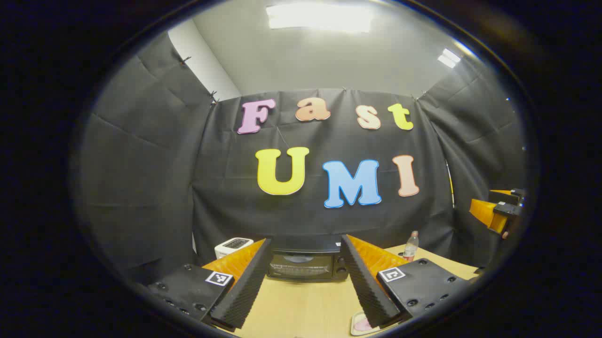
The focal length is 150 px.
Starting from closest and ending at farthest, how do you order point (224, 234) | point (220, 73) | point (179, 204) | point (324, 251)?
point (324, 251)
point (179, 204)
point (224, 234)
point (220, 73)

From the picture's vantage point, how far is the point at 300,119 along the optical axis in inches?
40.09

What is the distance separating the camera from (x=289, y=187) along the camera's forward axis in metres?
0.89

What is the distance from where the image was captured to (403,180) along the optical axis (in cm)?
84.0

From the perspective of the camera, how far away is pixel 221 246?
0.56 meters

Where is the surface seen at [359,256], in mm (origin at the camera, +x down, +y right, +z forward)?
(79, 48, 100)

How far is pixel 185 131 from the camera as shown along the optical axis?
834 millimetres

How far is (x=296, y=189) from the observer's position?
88.3 cm

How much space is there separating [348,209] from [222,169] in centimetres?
88.1

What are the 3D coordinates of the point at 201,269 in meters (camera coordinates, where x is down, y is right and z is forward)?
(0.073, -0.066, 0.062)

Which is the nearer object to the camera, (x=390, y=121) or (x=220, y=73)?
(x=390, y=121)

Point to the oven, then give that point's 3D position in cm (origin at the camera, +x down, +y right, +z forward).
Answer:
(305, 265), at (41.5, 1.8, 48.6)

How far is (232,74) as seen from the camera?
2.02 metres

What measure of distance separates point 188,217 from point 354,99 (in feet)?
5.32

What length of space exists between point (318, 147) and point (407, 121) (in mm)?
817

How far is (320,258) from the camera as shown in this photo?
484 mm

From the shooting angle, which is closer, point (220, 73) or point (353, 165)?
point (353, 165)

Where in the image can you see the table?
(301,300)

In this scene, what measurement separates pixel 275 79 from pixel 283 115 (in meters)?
1.83
